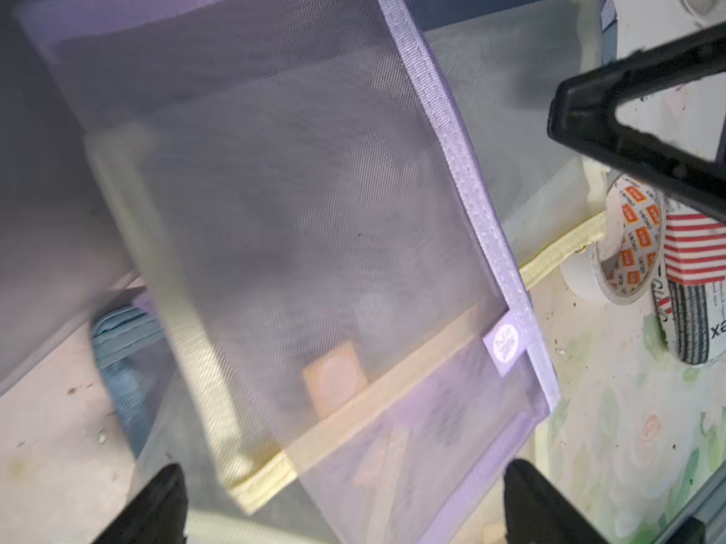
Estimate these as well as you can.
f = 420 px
> If a spotlight sweeping sideways lit the tape roll first and then the purple-trimmed pouch, which way was it moving, left or right?
left
> To crop this photo so the purple-trimmed pouch is cut out but the tape roll stays in, which side should be trimmed: left or right?
left
> If fog creeps into the image from the bottom edge, which of the purple-trimmed pouch or the tape roll is swallowed first?
the tape roll
> Reading the photo row by row from the bottom, which of the purple-trimmed pouch or the tape roll would you reach first?
the tape roll
> Should the photographer's focus distance for the purple-trimmed pouch be set nearer or farther compared with that for the tape roll?
nearer
